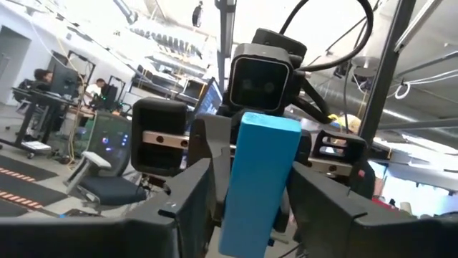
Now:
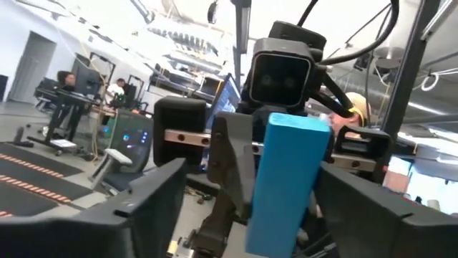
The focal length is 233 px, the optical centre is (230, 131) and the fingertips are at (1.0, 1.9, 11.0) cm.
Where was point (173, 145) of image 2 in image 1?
[152, 147]
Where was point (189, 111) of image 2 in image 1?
[169, 112]
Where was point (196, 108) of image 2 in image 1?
[176, 110]
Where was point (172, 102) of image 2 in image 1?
[152, 103]
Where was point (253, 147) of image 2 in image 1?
[231, 150]
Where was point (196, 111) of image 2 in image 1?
[176, 113]
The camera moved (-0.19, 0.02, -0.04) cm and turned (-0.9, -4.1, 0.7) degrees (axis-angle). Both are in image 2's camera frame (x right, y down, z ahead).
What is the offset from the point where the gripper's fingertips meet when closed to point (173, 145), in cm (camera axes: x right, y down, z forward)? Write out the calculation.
Same point in image 1: (152, 147)
Lens distortion: small
With the camera's turn undone = (152, 147) rotated by (0.9, 4.1, -0.7) degrees = (170, 144)
Parallax in x = 170 - 173 = -3 px, too small to triangulate
Depth by eye ≈ 19.4 cm
Right of the camera = (x - centre x) · depth / focal length = (173 - 230) · 19.4 / 233 = -4.7 cm
Down from the camera = (y - centre y) · depth / focal length = (145 - 131) · 19.4 / 233 = 1.2 cm
From the fingertips = (right, down, depth) - fingertips = (-4.7, 1.2, 19.4) - (1.0, 1.9, 11.0) = (-5.7, -0.7, 8.4) cm
If I closed now, would that point be between the fingertips? no
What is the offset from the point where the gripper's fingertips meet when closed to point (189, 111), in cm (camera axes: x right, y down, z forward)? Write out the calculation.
Same point in image 1: (169, 112)
Lens distortion: small
With the camera's turn undone = (169, 112) rotated by (0.9, 4.1, -0.7) degrees = (186, 109)
Parallax in x = 186 - 189 = -3 px, too small to triangulate
Depth by eye ≈ 18.4 cm
Right of the camera = (x - centre x) · depth / focal length = (189 - 230) · 18.4 / 233 = -3.2 cm
Down from the camera = (y - centre y) · depth / focal length = (111 - 131) · 18.4 / 233 = -1.6 cm
From the fingertips = (right, down, depth) - fingertips = (-3.2, -1.6, 18.4) - (1.0, 1.9, 11.0) = (-4.2, -3.5, 7.4) cm
If I closed now, would that point be between the fingertips? no
